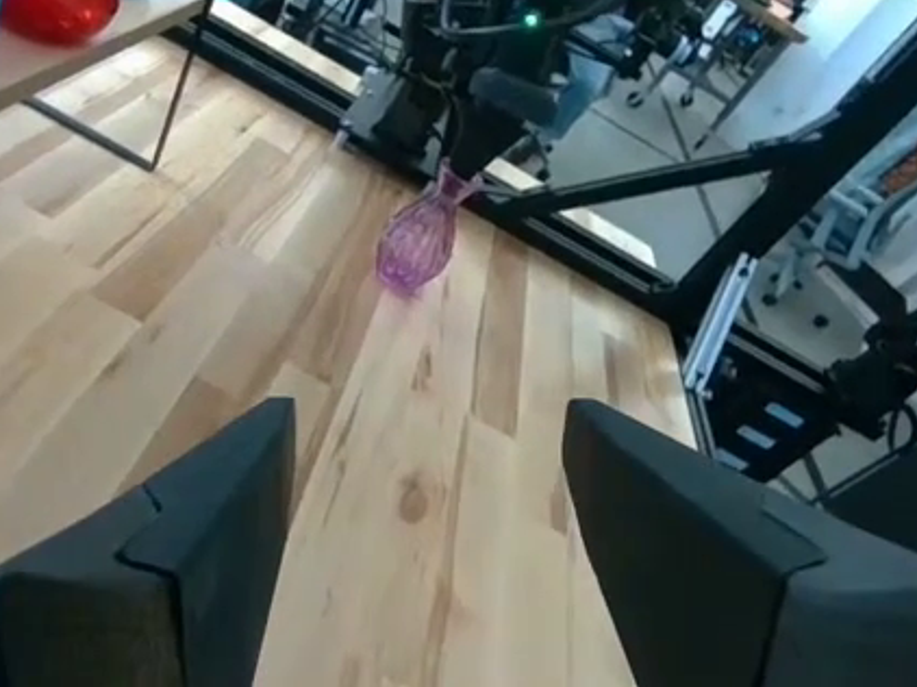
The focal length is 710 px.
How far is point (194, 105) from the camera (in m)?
0.658
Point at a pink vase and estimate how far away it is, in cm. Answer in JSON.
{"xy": [418, 240], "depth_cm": 56.3}
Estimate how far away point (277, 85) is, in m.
0.741
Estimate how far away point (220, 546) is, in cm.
6.9
